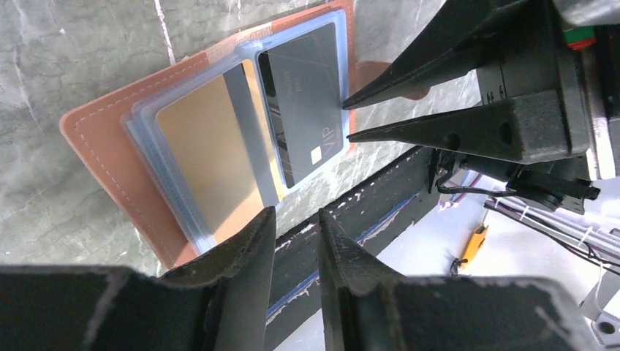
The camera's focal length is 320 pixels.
[request] Does point x=89, y=278 or point x=420, y=226 sit farther from the camera?
[reply] point x=420, y=226
[request] Tell me how far it is between point x=191, y=210 and point x=156, y=174. Spell it out.
[reply] twenty-six millimetres
[request] Point x=371, y=197 or point x=341, y=138, farther from camera?
[reply] point x=371, y=197
[request] distance from point x=197, y=197 to point x=420, y=226? Spell it out.
[reply] three hundred sixty-eight millimetres
[request] Find the distance between point x=191, y=210 and the camera. Spell it out.
[reply] one hundred fifty-one millimetres
